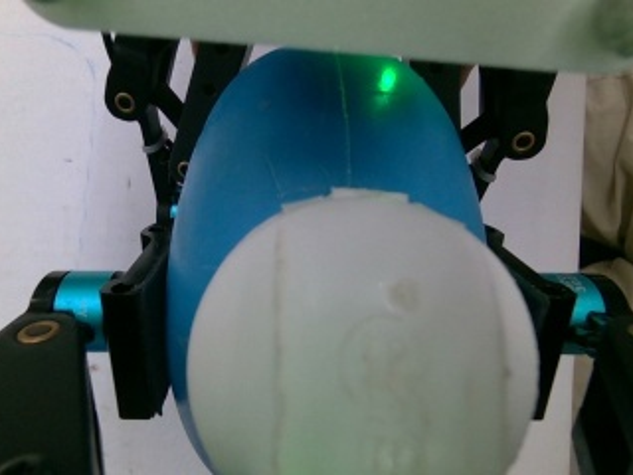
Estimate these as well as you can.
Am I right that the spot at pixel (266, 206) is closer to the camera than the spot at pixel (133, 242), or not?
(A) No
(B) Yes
(B)
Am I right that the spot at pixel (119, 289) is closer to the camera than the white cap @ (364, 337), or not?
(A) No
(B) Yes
(A)
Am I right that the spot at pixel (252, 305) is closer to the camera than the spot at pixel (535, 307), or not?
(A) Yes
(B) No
(A)
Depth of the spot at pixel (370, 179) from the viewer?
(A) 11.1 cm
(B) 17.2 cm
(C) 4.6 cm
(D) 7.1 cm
(D)
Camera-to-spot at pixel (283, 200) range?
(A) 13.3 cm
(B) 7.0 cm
(B)
